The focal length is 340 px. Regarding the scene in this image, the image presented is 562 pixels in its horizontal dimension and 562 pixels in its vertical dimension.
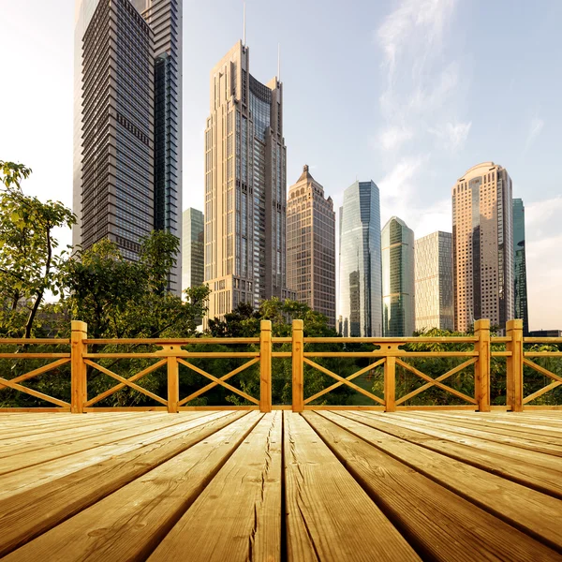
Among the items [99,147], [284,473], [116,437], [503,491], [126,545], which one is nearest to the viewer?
[126,545]

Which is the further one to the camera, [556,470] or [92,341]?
[92,341]

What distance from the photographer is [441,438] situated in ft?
7.68

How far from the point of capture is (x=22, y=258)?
23.2ft

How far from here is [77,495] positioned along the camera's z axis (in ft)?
4.00

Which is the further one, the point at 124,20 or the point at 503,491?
the point at 124,20

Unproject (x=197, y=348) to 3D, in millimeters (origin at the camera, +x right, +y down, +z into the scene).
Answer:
(-4857, 3934, 19578)

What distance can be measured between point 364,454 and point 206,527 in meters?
1.15

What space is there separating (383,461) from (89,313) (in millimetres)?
8346

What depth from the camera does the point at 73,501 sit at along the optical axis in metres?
1.15

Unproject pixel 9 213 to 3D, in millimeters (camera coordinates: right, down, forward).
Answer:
(-5655, -1416, 7047)

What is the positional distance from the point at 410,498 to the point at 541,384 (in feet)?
59.1

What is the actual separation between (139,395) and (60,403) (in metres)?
6.31

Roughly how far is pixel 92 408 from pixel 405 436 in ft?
15.2

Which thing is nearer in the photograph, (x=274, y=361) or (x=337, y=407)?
(x=337, y=407)

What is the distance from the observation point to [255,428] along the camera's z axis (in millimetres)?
2963

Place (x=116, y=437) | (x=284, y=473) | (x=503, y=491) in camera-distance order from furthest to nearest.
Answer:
(x=116, y=437) > (x=284, y=473) > (x=503, y=491)

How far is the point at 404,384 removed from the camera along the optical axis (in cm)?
1468

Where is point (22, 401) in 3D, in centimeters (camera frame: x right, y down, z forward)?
(-769, 359, 1007)

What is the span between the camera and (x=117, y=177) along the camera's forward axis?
235ft

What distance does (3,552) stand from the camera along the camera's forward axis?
820mm

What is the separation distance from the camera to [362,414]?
4.27 meters

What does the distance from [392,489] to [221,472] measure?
74cm
